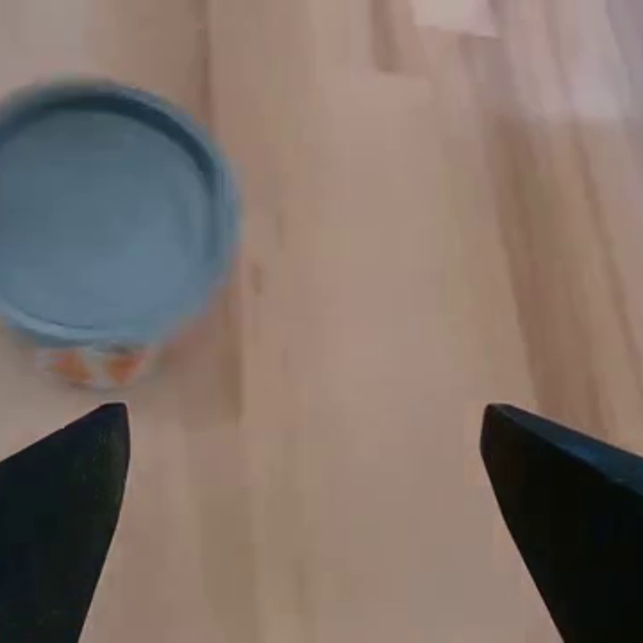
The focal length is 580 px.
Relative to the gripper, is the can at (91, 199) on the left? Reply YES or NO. YES
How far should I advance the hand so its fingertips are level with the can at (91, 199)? 1.7 in
